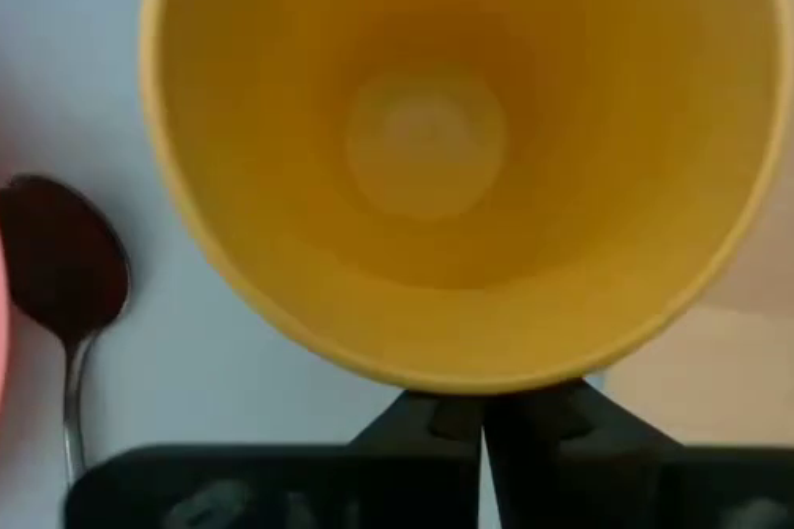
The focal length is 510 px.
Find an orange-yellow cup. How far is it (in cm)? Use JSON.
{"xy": [450, 150], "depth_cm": 15.8}
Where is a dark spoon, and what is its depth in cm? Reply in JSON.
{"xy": [63, 269], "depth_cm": 15.7}
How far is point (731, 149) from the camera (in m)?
0.07
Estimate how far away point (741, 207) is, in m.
0.07
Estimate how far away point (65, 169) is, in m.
0.16
